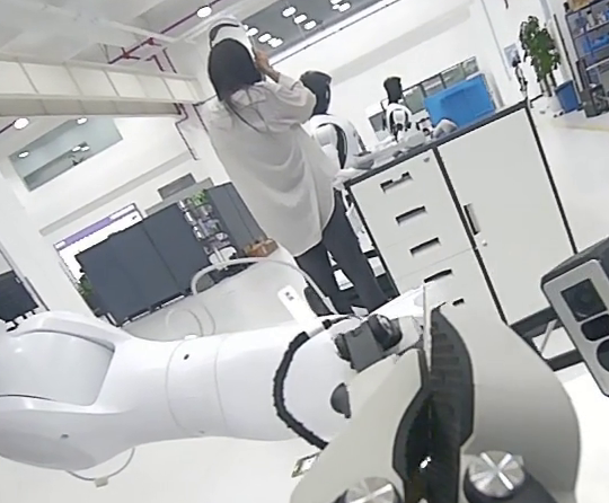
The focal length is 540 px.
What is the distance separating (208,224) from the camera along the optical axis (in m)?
5.823

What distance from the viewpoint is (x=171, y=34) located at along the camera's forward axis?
7.207 metres

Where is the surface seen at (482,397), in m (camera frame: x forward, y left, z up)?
(0.088, -0.031, -0.025)

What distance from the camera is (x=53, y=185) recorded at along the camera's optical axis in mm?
6736

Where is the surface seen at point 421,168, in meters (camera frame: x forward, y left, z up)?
(1.919, -0.422, 0.298)

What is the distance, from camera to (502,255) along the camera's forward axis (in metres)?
1.909

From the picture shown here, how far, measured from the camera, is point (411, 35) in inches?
250.01

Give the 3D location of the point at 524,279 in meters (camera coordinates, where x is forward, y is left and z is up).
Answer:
(1.909, -0.822, -0.083)

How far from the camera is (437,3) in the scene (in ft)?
20.574

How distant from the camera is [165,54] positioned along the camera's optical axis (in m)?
7.308

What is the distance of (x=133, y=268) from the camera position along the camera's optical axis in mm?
5981

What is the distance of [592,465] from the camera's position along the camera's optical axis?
382 millimetres
